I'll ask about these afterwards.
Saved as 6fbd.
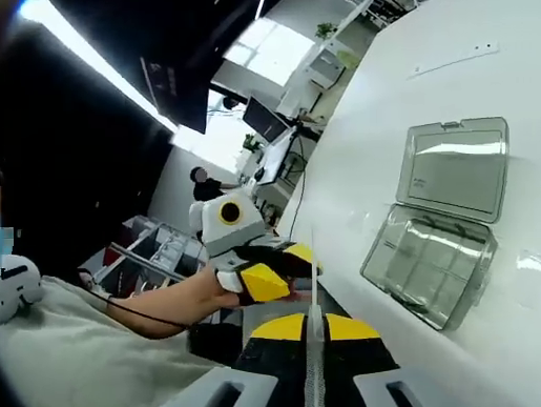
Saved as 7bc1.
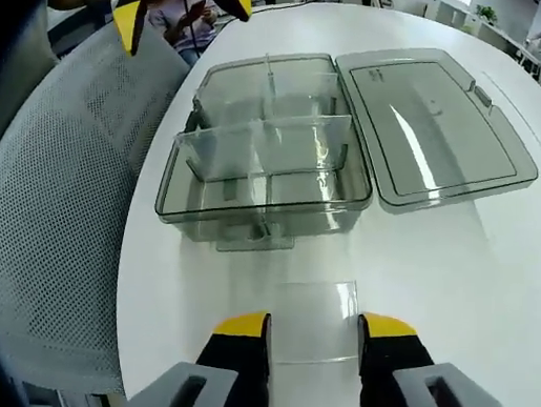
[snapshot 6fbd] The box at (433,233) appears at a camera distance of 24 centimetres.
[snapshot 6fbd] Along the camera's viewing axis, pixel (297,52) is 417 centimetres out.
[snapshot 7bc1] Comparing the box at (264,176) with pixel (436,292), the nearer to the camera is pixel (436,292).
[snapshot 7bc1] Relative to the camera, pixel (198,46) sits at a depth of 103 centimetres.
